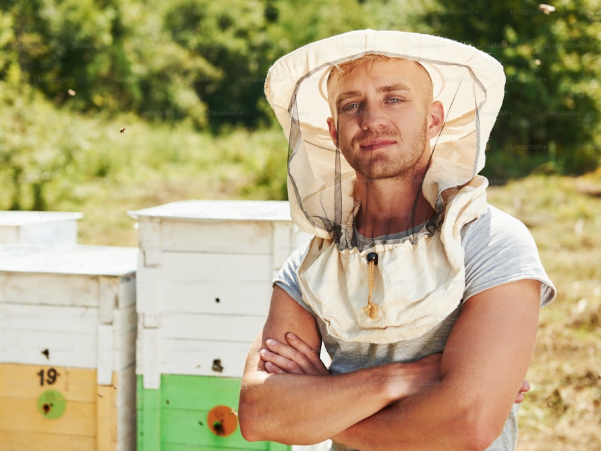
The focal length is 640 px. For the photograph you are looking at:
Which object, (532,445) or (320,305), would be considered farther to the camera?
(532,445)

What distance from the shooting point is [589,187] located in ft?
27.4

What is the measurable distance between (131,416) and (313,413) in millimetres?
1554

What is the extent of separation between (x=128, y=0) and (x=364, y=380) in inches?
670

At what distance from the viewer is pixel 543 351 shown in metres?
4.30

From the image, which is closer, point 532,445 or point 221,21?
point 532,445

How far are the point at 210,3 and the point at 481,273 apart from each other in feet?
73.8

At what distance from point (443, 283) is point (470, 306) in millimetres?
75

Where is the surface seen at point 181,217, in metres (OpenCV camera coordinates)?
(-0.46, -0.03, 2.47)

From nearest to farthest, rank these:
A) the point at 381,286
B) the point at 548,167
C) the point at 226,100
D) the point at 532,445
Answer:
the point at 381,286, the point at 532,445, the point at 548,167, the point at 226,100

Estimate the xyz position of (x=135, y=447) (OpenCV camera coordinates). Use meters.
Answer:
(-0.71, 0.95, 2.74)

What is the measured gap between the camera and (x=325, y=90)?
1.70 meters

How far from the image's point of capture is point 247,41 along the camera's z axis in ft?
70.9

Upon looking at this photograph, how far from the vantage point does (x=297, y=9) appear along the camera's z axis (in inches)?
827

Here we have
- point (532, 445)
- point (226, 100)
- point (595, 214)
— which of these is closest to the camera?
point (532, 445)

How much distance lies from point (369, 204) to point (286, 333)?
1.26 feet

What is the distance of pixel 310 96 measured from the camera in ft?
5.59

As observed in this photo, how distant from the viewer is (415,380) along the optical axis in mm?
1350

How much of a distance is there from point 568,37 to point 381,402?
1009 centimetres

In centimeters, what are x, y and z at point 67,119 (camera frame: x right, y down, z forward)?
(-364, -165, 1000)

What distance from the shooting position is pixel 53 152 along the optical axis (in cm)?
882

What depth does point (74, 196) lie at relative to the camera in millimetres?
8402

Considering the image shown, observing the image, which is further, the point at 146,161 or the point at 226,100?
the point at 226,100
